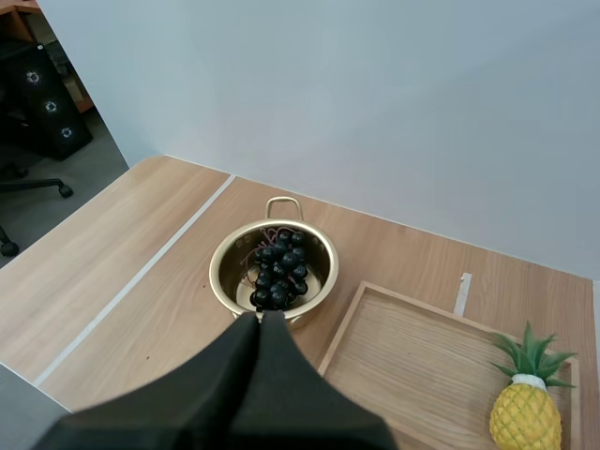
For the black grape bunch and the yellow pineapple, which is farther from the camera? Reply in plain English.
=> The black grape bunch is the farther one.
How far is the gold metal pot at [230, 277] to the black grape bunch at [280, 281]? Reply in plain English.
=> About 0.073m, straight-line.
